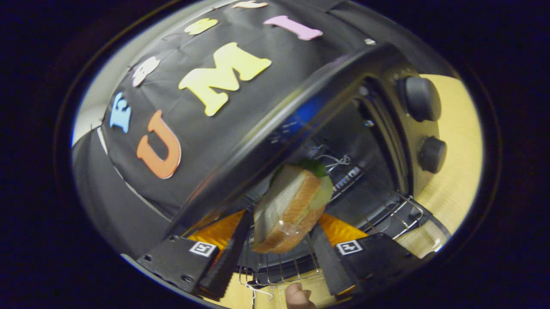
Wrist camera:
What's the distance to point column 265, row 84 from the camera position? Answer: 43cm
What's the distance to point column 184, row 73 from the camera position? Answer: 40cm
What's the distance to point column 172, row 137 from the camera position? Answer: 44cm
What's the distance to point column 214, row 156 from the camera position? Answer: 46cm
